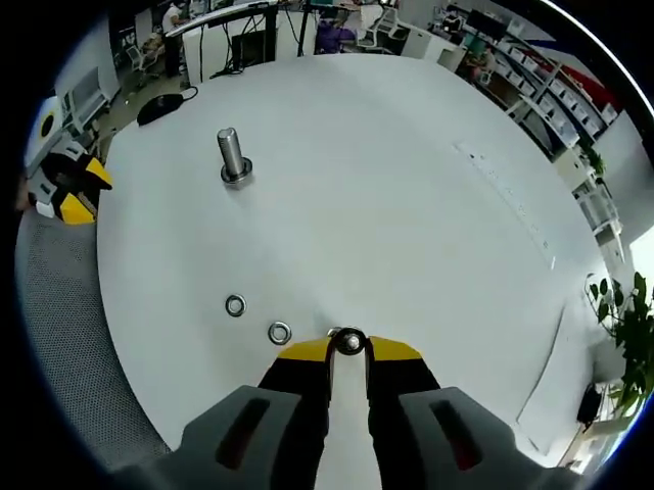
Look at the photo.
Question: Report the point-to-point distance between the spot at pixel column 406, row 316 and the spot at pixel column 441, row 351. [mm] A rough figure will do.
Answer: Approx. 54 mm.

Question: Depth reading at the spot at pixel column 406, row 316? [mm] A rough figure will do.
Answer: Approx. 185 mm.

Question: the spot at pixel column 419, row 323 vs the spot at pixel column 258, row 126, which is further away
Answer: The spot at pixel column 258, row 126.

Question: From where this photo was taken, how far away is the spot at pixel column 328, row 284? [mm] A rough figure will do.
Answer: Approx. 187 mm.

